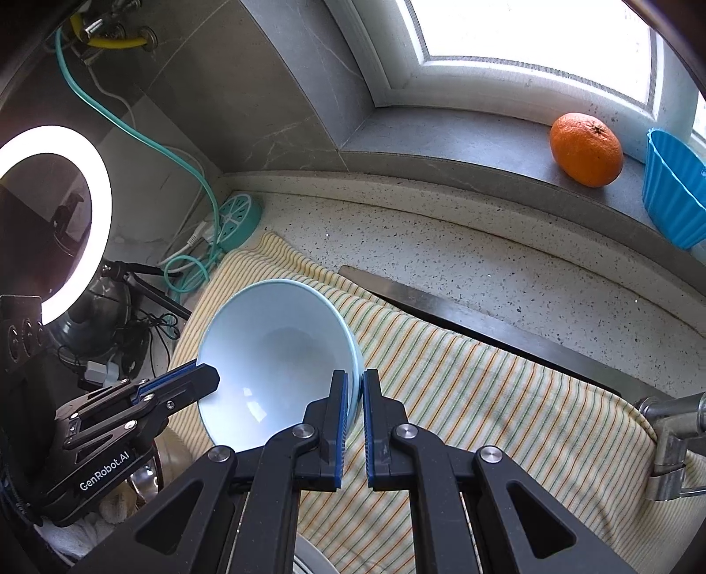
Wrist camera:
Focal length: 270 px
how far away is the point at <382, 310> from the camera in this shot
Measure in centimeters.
26.0

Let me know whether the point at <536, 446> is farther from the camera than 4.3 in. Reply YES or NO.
YES

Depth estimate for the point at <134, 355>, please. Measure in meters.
0.451

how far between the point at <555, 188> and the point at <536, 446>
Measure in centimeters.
22.1

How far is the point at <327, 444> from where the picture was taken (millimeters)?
74

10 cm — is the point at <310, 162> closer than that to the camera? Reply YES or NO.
NO

